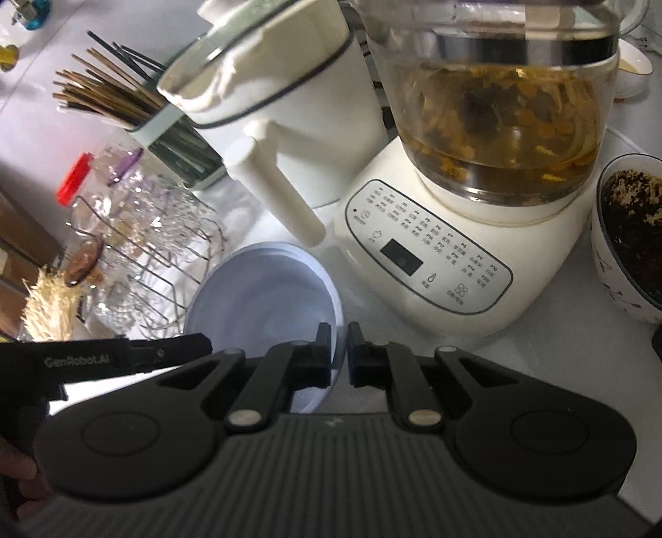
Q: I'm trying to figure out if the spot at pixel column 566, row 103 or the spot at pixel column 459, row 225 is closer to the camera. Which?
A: The spot at pixel column 566, row 103.
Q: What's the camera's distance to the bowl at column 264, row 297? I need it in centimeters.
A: Approximately 19.5 cm.
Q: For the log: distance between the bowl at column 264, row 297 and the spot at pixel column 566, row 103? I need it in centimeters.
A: Approximately 20.7 cm.
